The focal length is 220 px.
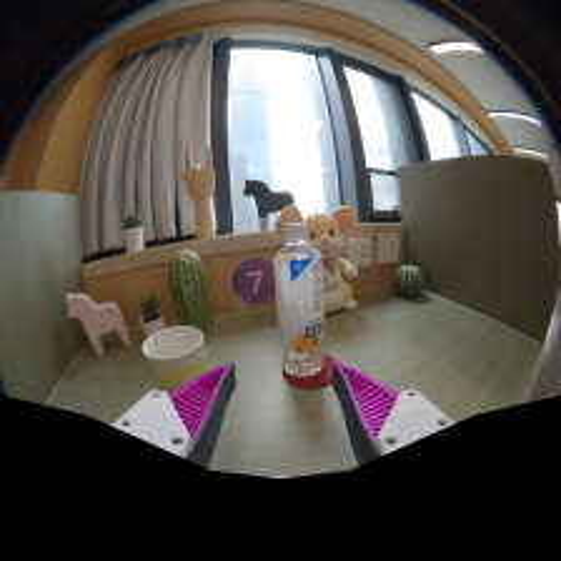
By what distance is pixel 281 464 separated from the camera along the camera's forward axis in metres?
0.161

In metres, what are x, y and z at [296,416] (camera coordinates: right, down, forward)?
(0.019, 0.167, 0.229)

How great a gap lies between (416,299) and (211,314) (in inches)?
21.92

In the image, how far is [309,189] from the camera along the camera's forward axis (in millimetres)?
1180

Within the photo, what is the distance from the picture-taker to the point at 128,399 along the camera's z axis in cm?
23.7

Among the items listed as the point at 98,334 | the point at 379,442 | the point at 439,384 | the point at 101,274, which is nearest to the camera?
the point at 379,442

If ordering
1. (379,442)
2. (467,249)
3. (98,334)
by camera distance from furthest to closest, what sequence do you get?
(467,249) → (98,334) → (379,442)

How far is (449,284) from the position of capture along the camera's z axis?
474 millimetres

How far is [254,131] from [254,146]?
0.098 m

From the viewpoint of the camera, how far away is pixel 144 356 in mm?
361

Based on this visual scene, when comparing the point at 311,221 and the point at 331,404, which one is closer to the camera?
the point at 331,404

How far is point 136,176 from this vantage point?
62.1 centimetres

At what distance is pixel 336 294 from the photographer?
49.4cm

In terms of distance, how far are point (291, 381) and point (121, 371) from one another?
32.0cm

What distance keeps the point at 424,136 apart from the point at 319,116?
88.7 centimetres

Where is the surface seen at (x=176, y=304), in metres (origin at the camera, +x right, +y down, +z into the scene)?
(-0.226, 0.053, 0.435)

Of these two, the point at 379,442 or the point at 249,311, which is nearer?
the point at 379,442

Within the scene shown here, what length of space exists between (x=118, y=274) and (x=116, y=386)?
0.304 meters

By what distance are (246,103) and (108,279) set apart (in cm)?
113.4

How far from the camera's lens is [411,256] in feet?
2.006

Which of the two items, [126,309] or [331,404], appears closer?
[331,404]

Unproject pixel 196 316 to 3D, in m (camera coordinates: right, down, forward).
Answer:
(-0.183, 0.080, 0.445)

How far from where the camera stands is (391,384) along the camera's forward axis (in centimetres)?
25.4
